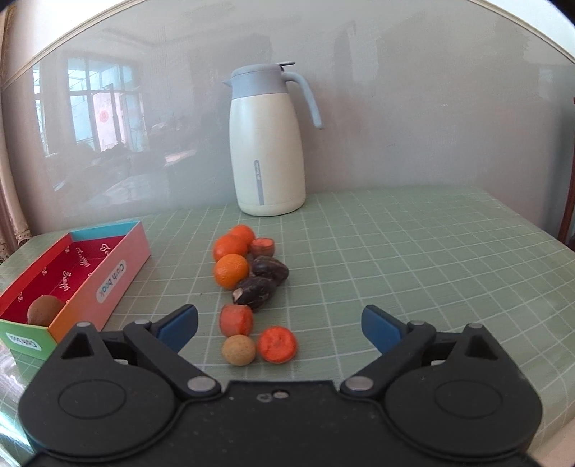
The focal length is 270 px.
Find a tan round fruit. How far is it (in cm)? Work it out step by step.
Location: (238, 350)
Edges: (221, 350), (256, 350)
Apparent span = 256 - 221 = 35 px
Physical span ≈ 2.6 cm
Distance = focal length · physical span / apparent span = 270 · 2.6 / 35 = 20.1 cm
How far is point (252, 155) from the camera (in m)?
0.410
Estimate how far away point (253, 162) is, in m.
0.412
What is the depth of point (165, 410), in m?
0.044
